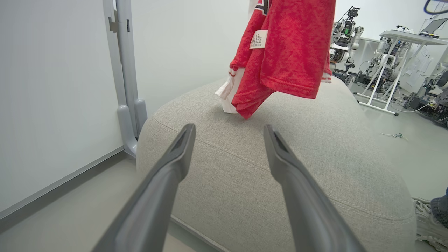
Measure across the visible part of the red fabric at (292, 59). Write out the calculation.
True span ≈ 14.5 cm
Opposite edges: (233, 59), (328, 59)
Apparent span = 328 - 233 = 95 px
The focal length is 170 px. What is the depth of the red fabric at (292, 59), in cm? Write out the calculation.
Distance = focal length × true span / apparent span = 170 × 14.5 / 95 = 25.9 cm
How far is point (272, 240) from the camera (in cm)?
27.5
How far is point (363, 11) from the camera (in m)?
2.005
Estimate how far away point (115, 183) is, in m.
0.574
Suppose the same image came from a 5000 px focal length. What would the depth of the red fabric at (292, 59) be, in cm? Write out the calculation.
Distance = focal length × true span / apparent span = 5000 × 14.5 / 95 = 763.2 cm
